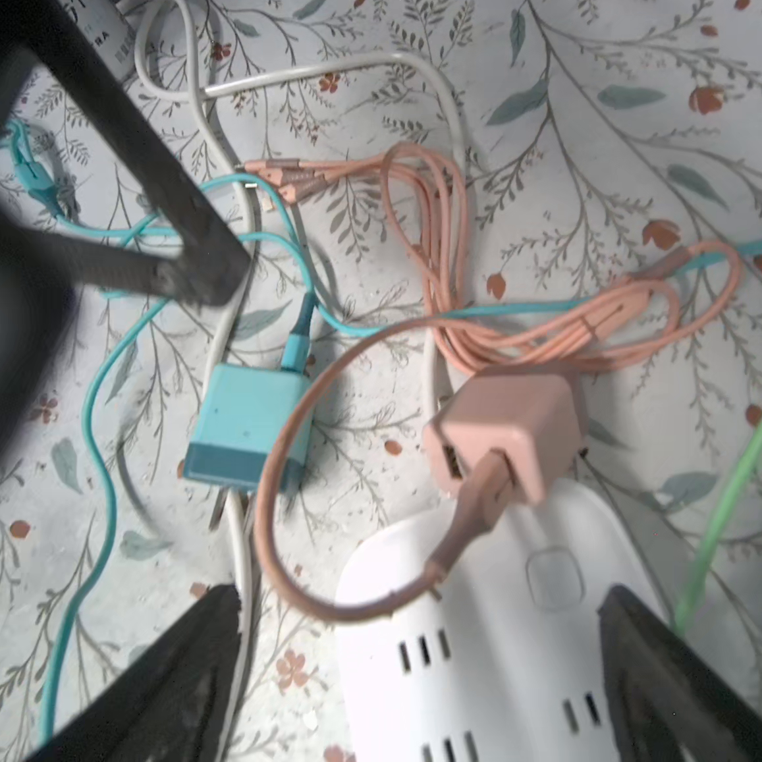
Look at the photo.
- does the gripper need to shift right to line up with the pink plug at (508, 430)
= yes
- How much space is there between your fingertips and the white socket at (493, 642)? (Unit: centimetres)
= 5.2
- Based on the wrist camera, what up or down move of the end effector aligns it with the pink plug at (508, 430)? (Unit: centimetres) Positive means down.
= -1.4
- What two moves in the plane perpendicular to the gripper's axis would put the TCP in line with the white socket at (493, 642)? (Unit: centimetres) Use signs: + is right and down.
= (2.3, 4.3)
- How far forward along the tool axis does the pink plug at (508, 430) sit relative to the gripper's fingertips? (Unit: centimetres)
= 4.1
